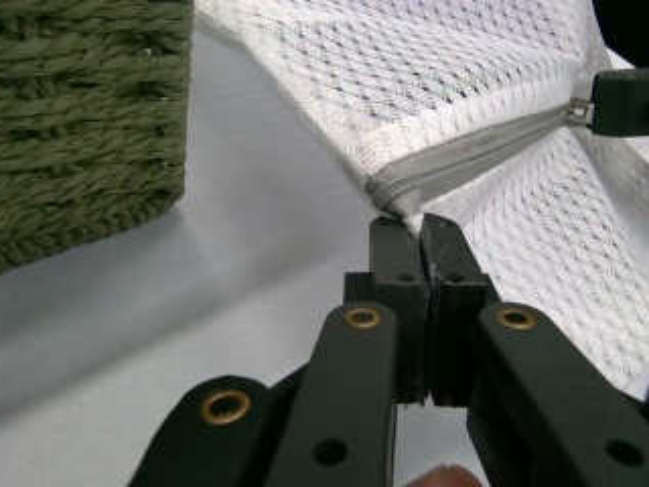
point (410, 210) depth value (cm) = 10.6
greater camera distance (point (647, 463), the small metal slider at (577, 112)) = small metal slider at (577, 112)
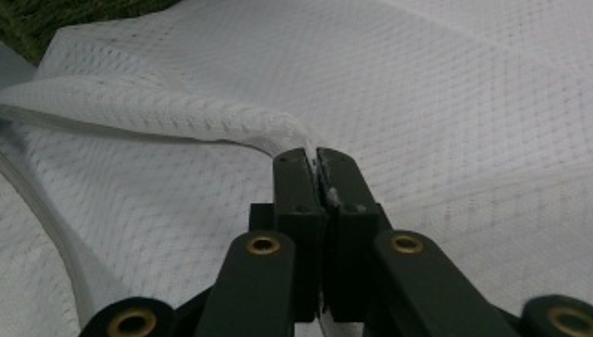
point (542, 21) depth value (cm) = 23.1
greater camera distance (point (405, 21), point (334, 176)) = point (405, 21)
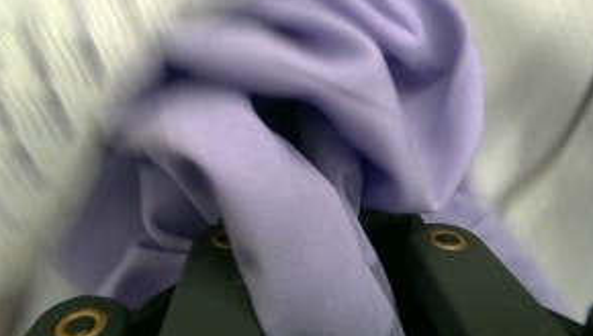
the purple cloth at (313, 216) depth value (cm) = 6.6
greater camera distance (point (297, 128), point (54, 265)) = point (54, 265)
